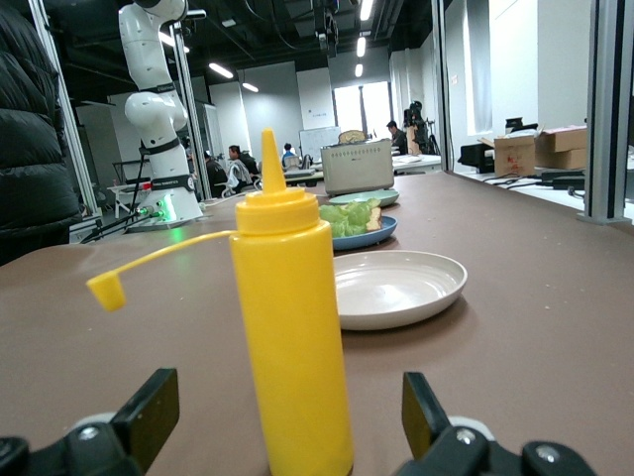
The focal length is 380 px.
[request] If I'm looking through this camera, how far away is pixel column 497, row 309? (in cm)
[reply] It's 36.2 cm away.
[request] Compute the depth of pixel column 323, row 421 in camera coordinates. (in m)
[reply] Maybe 0.182 m.
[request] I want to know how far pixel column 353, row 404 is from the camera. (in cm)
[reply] Somewhere near 25.5 cm.
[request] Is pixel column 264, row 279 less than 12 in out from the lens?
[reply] Yes.
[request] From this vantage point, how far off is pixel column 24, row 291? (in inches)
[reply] 25.5 in or so.
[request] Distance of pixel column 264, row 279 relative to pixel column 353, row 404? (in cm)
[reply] That's roughly 13.9 cm.
